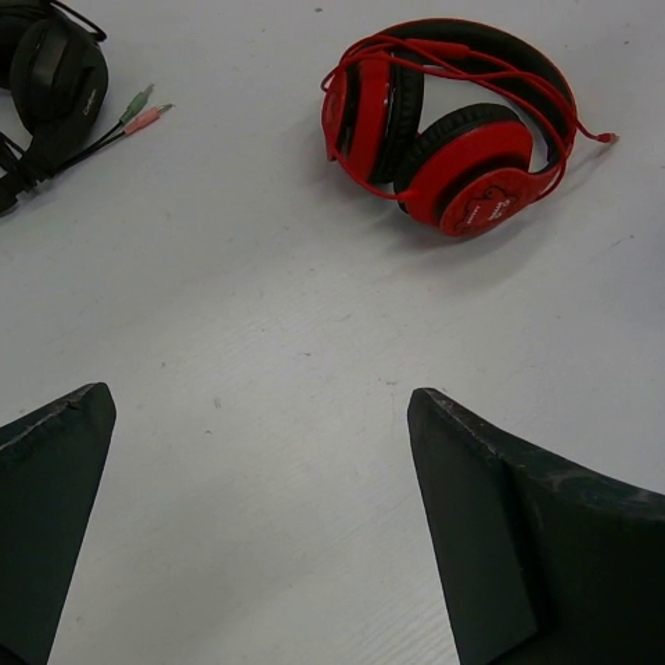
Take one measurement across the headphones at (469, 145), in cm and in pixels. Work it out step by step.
Physical span ~ 15.2 cm
Opposite edges: (375, 35), (523, 207)
Span in the image = sqrt((523 - 375)**2 + (207 - 35)**2) = 227 px
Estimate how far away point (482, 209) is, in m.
0.342
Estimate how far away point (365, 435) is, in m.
0.336
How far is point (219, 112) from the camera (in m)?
0.444
